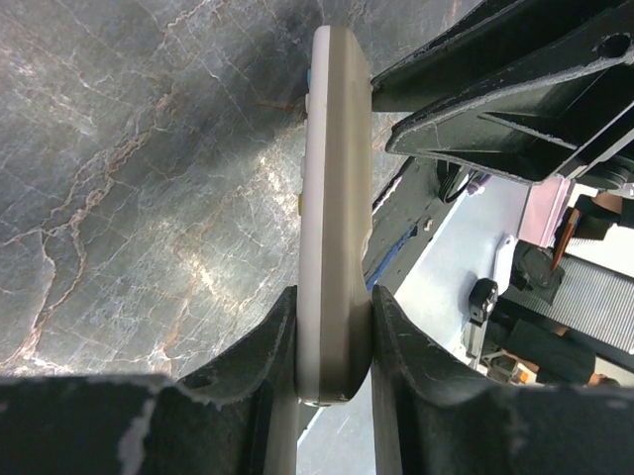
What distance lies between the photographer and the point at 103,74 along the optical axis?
0.12m

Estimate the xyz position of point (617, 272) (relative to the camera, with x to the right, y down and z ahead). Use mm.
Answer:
(2663, 312, 3614)

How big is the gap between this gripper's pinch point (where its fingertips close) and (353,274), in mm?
34

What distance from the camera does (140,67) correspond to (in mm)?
125

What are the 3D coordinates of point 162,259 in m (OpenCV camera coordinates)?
(-0.056, 0.008, 0.158)

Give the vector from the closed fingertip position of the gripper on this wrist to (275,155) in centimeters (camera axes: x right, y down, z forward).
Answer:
(-2.4, -5.4, 3.6)

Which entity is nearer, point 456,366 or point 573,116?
point 456,366

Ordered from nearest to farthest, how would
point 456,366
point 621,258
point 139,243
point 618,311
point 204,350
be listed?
point 456,366 < point 139,243 < point 204,350 < point 621,258 < point 618,311

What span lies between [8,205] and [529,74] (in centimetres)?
16.2

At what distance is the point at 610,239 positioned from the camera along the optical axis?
11.039 feet

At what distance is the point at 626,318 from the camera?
3.65m

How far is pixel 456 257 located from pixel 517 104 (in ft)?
1.20

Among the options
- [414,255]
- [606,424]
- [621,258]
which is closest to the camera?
[606,424]

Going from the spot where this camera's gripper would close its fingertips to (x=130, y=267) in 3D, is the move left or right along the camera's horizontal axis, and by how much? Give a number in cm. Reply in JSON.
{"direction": "left", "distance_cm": 7.0}

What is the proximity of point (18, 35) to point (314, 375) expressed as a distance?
0.10 metres

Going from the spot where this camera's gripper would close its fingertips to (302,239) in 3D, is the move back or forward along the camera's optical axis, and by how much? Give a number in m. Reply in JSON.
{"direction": "back", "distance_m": 0.028}

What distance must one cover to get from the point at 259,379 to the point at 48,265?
87 mm

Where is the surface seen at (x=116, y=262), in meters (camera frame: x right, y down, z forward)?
(-0.065, 0.008, 0.143)

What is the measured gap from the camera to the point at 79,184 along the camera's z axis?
0.408 ft

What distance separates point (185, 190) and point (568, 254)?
437.0 centimetres

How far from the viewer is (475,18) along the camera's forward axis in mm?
160

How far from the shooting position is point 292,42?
167 millimetres

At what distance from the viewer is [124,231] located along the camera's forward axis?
0.463 feet

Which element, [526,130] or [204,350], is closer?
[526,130]

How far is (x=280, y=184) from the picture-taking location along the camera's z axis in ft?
0.64

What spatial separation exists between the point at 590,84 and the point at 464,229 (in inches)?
13.12

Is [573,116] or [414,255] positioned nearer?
[573,116]
